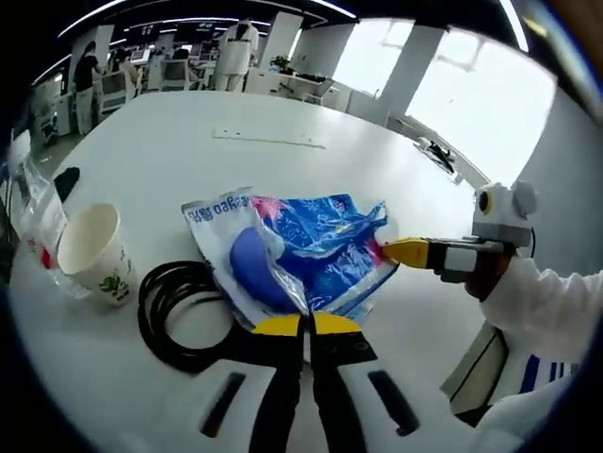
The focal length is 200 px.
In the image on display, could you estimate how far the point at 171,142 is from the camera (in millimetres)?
330

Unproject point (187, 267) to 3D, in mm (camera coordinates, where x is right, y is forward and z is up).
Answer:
(-116, 166, -42)

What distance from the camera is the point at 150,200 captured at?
0.713 feet

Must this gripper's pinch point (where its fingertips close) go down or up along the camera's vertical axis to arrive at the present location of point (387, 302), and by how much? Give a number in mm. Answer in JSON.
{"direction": "down", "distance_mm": 51}

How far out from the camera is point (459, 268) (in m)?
0.14

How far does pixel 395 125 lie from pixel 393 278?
2.44 metres

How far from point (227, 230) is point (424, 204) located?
513 millimetres

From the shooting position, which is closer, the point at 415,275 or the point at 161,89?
the point at 415,275

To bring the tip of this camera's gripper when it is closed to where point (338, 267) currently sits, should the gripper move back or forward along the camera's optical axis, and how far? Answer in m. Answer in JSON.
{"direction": "forward", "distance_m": 0.021}

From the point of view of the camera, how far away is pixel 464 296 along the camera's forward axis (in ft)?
0.92

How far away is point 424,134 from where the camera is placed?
2117mm

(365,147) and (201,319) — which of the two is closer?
(201,319)

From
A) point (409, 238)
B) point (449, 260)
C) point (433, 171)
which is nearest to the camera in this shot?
point (449, 260)

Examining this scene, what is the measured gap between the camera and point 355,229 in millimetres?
172

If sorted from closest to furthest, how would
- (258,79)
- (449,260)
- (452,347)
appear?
(449,260), (452,347), (258,79)

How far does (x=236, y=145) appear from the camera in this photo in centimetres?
38.5

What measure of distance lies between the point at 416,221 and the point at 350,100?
4.718ft

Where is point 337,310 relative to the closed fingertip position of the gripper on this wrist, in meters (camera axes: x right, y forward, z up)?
(0.024, 0.005, -0.010)

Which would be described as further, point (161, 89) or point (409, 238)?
point (161, 89)

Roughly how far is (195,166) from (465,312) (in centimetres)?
55.8

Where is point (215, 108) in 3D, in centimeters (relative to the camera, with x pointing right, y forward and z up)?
(-30.8, 53.6, 39.3)

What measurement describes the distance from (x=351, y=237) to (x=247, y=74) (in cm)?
316.8

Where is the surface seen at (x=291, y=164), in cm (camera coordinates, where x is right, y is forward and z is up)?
(-3.0, 38.9, 12.1)

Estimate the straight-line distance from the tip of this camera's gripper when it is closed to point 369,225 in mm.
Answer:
97

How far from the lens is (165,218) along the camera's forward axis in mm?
209

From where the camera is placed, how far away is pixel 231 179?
30.1 centimetres

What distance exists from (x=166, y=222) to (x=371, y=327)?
281 millimetres
